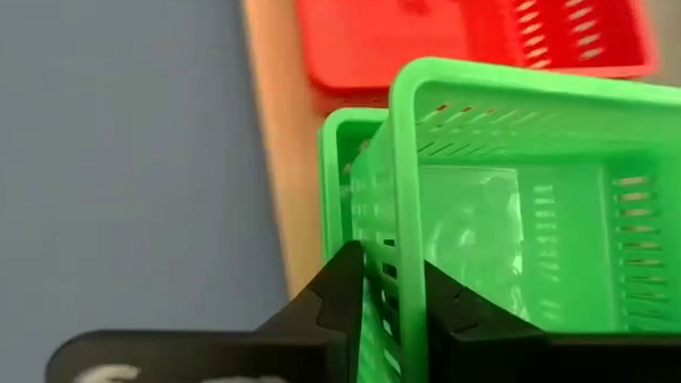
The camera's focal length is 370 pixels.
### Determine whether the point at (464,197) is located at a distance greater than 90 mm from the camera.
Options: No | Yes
Yes

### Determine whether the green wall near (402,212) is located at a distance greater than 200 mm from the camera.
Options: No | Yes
No

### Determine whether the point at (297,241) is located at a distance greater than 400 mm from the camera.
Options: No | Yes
No

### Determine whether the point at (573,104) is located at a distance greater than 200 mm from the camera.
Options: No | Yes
No

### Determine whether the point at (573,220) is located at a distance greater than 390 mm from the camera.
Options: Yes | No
No

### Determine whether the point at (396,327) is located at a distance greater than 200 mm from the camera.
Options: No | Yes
No

